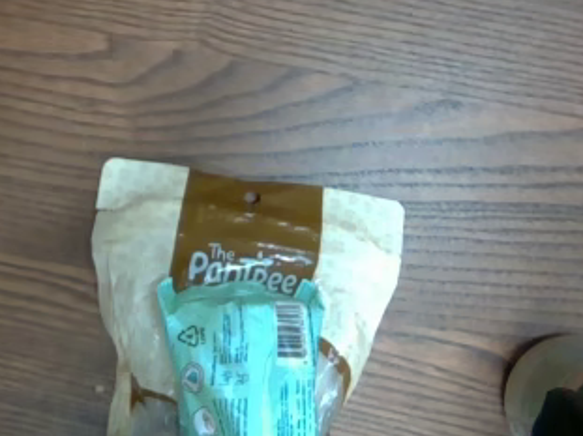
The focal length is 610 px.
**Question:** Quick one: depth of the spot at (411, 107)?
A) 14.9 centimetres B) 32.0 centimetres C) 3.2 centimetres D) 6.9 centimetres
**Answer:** B

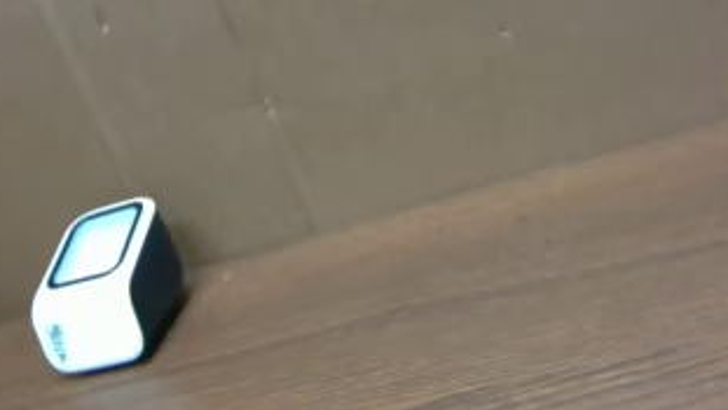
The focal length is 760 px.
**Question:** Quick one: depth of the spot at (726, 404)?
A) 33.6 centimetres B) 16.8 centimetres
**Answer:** A

